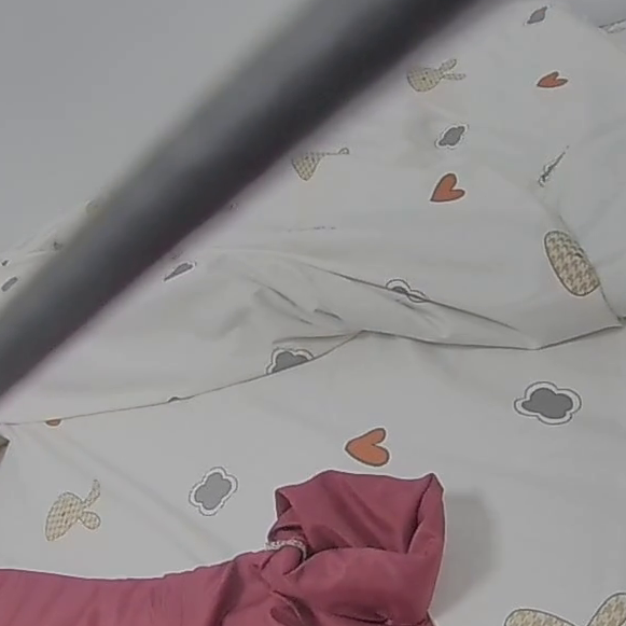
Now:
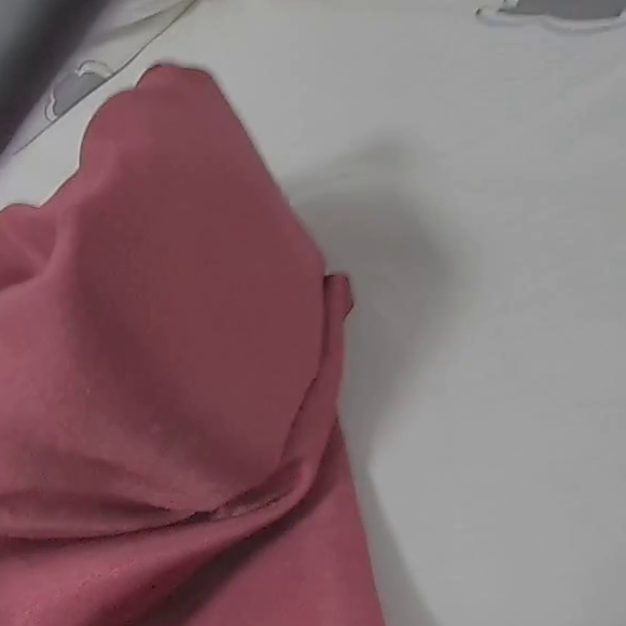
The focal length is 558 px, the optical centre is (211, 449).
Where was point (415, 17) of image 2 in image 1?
[487, 397]
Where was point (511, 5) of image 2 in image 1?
[525, 402]
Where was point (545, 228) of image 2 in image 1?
[528, 495]
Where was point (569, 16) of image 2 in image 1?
[546, 415]
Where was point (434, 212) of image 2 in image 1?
[491, 485]
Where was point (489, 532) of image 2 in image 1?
[508, 583]
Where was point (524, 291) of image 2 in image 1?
[519, 515]
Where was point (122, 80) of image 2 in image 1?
[320, 368]
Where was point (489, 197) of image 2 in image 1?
[510, 482]
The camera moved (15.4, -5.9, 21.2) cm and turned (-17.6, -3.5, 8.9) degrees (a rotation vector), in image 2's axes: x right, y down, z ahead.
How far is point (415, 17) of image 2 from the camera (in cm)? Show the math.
Match in image 1: (487, 397)
Lens distortion: too large to triangulate
Depth ≈ 13.7 cm
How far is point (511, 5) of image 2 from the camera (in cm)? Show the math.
Match in image 1: (525, 402)
Lens distortion: too large to triangulate
Depth ≈ 11.7 cm
